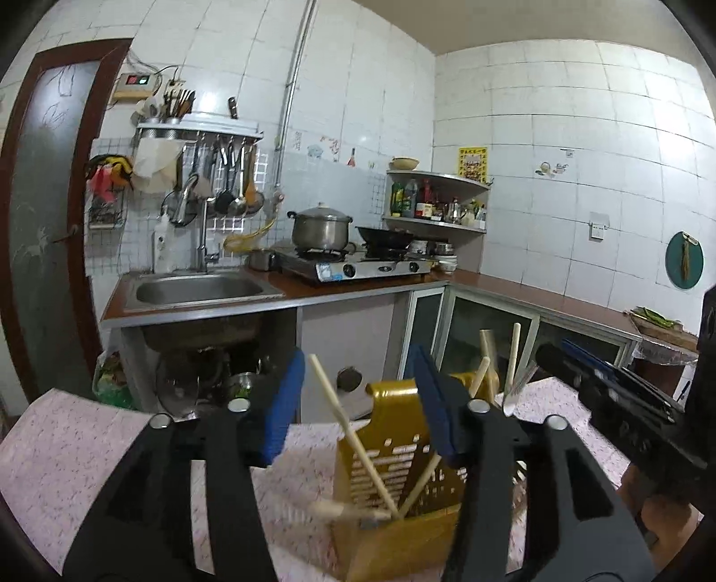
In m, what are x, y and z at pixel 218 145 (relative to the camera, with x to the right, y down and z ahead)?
(-0.599, -0.604, 0.973)

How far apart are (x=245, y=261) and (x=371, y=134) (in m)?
1.129

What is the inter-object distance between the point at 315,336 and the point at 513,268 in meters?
1.426

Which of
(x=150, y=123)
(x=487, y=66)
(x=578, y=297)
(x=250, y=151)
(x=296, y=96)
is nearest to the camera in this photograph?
(x=150, y=123)

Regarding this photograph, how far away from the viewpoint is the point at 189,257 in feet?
3.512

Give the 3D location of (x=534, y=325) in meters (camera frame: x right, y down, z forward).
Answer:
(0.833, 0.189, 1.099)

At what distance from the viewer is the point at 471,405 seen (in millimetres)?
81

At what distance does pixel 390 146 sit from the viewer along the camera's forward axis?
68.82 inches

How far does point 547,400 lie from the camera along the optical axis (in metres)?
0.384

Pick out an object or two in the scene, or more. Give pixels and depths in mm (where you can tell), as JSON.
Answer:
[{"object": "flat metal utensil", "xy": [519, 385], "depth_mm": 186}, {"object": "pink speckled table", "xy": [81, 448]}]

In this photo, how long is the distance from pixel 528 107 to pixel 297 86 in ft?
5.166

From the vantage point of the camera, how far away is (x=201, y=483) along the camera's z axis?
0.196 metres

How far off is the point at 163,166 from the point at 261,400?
110.8cm

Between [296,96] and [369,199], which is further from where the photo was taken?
[369,199]

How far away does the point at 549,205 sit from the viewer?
1435 millimetres

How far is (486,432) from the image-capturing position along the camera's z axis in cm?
6.7

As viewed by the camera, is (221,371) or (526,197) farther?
(526,197)

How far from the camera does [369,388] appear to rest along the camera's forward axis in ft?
0.563
